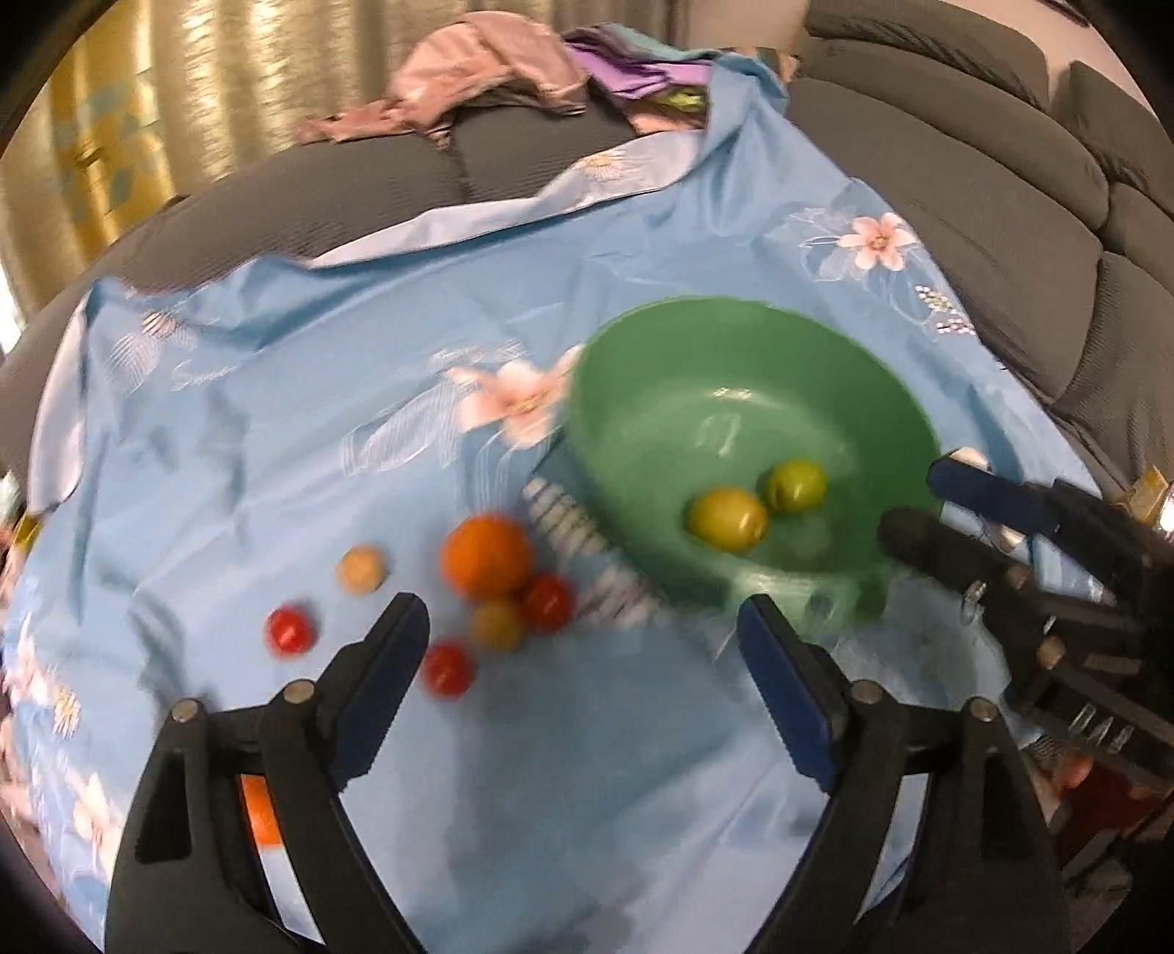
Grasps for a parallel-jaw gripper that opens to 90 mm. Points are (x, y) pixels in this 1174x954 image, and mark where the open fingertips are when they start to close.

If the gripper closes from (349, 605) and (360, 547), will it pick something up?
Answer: Yes

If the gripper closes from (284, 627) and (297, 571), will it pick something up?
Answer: No

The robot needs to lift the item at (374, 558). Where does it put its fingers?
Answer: [[337, 605], [395, 546]]

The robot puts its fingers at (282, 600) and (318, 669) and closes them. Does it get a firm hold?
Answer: Yes

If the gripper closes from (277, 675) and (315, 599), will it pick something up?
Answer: Yes

